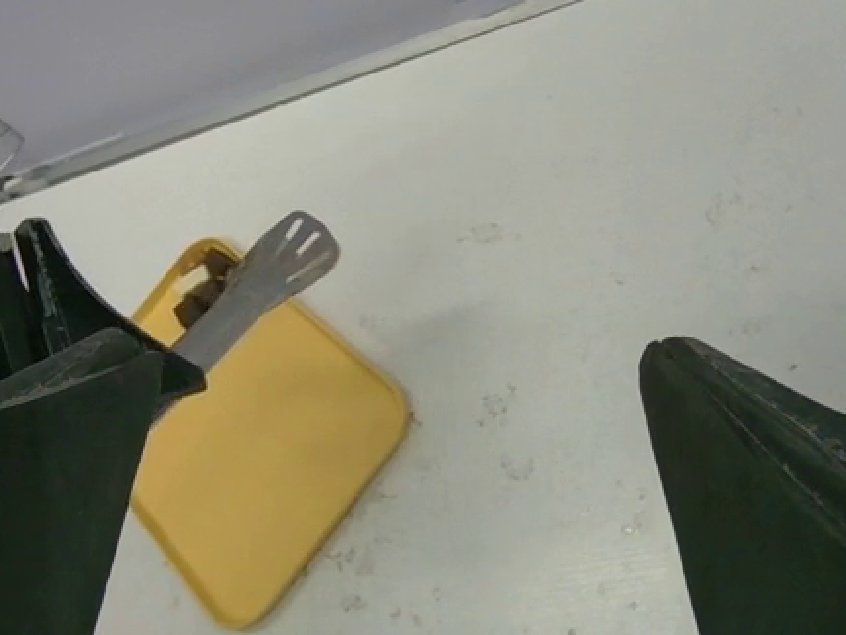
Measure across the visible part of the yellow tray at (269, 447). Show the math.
True size ≈ 22.2 cm
Opposite edges: (174, 563), (354, 351)
Apparent size = √((354 − 174)² + (563 − 351)²) = 278 px
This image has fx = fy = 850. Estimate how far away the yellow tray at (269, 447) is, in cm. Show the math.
Depth = focal length × true size ÷ apparent size = 850 × 22.2 ÷ 278 = 67.9 cm
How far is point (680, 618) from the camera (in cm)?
51.1
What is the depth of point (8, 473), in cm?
9.8
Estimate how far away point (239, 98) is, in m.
0.897
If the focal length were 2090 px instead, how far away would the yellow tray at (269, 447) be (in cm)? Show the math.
Depth = focal length × true size ÷ apparent size = 2090 × 22.2 ÷ 278 = 166.9 cm
